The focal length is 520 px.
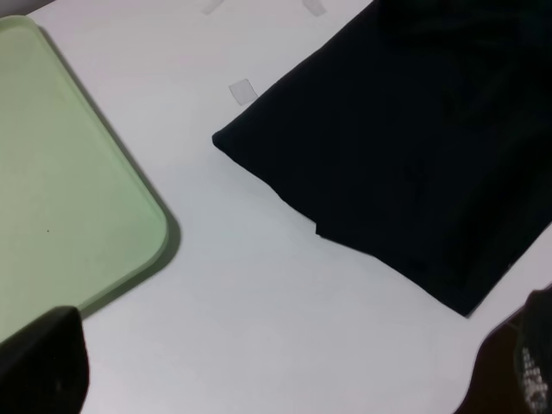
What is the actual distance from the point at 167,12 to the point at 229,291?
1.050ft

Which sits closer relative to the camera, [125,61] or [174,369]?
[174,369]

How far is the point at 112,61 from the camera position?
1.700 feet

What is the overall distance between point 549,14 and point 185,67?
33.0 cm

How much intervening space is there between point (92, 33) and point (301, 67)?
230 millimetres

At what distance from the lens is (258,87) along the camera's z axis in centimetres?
48.1

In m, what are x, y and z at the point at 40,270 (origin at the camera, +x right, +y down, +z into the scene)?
(-0.181, 0.051, 0.408)

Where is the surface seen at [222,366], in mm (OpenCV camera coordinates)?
(-36, 111, 359)

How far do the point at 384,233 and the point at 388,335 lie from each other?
0.242ft

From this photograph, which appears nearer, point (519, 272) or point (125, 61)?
point (519, 272)

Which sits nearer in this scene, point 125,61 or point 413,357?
point 413,357

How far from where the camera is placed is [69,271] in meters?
0.404

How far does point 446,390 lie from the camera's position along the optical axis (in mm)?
336

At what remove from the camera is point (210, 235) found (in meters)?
0.411

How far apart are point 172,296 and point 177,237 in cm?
4.8

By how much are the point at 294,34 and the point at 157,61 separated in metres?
0.136

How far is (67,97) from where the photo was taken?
1.622 feet

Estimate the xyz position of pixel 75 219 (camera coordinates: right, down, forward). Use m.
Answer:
(-0.161, 0.012, 0.427)

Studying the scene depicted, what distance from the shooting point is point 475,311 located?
360 millimetres

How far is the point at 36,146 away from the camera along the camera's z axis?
0.469 m

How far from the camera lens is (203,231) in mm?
413
